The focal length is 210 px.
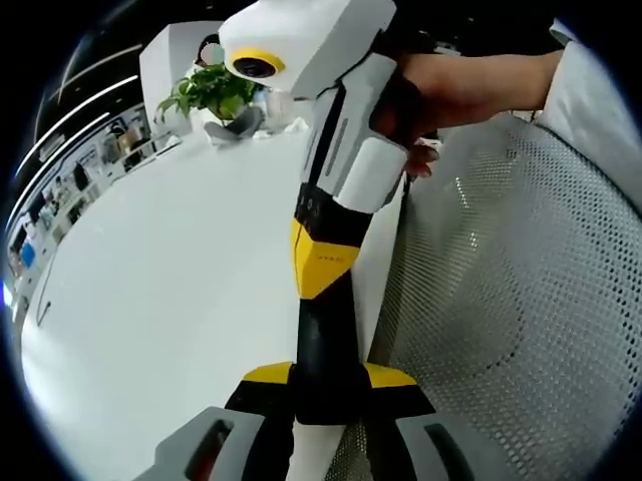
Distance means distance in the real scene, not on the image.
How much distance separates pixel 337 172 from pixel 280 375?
90mm

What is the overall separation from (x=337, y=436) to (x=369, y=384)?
0.055 meters

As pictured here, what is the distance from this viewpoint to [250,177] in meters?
0.308

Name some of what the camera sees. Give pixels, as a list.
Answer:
- smooth white table (150, 302)
- leafy green plant (211, 92)

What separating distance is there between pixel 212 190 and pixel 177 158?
0.402 metres

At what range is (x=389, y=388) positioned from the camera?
74 millimetres

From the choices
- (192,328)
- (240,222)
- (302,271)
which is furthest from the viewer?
(240,222)

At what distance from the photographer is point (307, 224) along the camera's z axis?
0.323ft

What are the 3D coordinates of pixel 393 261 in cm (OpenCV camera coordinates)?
(5.5, 0.3, 18.5)

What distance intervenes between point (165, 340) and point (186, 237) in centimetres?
13.3

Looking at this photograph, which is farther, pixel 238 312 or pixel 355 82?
pixel 238 312

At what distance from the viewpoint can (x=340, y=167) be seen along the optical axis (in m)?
0.070

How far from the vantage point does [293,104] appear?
1.543ft

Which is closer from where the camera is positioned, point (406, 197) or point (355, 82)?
point (355, 82)

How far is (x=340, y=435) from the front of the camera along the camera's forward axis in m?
0.094

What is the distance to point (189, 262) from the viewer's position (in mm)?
188

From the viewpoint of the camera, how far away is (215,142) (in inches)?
18.47

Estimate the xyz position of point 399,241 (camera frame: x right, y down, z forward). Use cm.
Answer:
(6.7, -1.7, 20.5)
